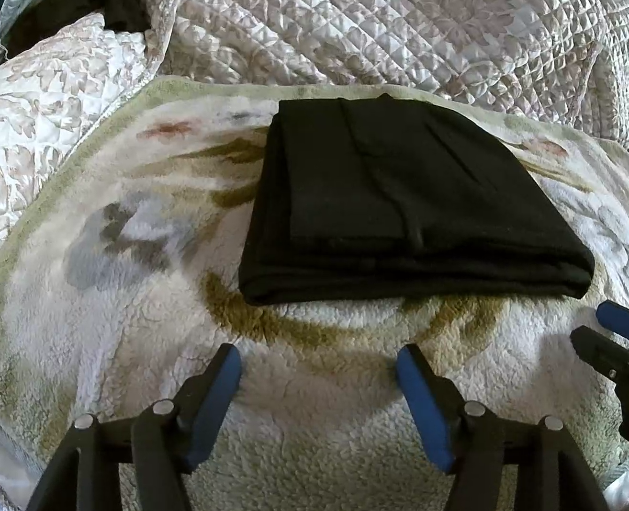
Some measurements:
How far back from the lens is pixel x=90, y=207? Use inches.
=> The camera is 7 in from pixel x=90, y=207.
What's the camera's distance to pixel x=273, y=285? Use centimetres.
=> 13 cm, roughly.
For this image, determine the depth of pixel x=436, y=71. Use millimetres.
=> Roughly 372 mm from the viewpoint.
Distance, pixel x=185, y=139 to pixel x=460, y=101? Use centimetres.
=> I'd say 42 cm.
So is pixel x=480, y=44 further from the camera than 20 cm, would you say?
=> Yep.
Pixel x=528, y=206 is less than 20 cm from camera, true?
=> Yep.
